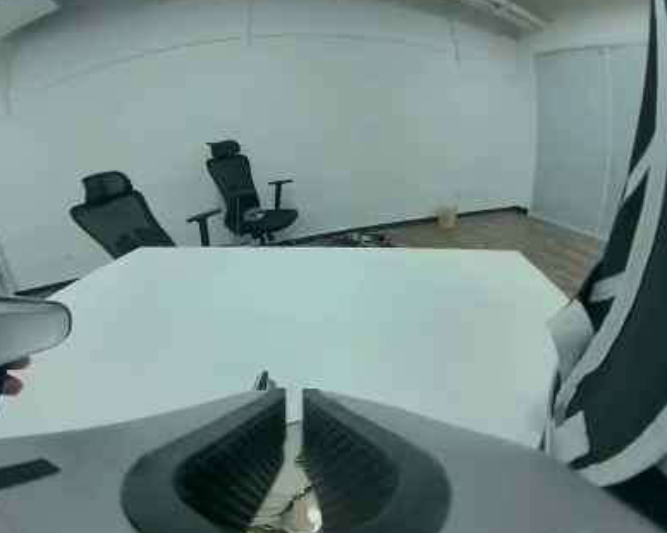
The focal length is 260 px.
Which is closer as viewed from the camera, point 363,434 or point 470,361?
point 363,434

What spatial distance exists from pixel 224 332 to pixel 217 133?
2367 millimetres

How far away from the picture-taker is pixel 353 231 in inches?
115.97

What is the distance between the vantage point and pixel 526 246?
2.565 meters

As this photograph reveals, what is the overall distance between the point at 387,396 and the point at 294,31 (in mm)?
2911

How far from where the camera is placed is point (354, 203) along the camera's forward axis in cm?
283.5

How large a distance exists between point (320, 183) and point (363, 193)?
0.515 m

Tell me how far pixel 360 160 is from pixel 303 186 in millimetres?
679

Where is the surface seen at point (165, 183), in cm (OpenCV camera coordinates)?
(-154.6, -78.5, 204.8)

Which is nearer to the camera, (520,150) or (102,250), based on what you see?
(102,250)

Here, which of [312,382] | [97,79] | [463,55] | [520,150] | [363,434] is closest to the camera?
[363,434]

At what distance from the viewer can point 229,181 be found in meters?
2.054

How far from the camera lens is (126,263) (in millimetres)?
503

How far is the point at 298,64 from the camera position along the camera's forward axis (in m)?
2.068

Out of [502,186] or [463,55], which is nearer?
[463,55]

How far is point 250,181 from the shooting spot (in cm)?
224.9

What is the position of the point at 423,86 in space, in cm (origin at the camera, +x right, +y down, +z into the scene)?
(107.7, -201.9, 257.4)

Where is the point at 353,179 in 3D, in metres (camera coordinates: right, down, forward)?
(0.224, -0.928, 2.719)

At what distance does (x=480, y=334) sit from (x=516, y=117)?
4.421 m

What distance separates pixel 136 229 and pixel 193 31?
75.14 inches

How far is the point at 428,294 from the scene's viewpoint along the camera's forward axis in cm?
37.6

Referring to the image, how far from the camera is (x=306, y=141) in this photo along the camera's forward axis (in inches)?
94.21

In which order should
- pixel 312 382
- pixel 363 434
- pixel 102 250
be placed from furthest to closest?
pixel 102 250, pixel 312 382, pixel 363 434
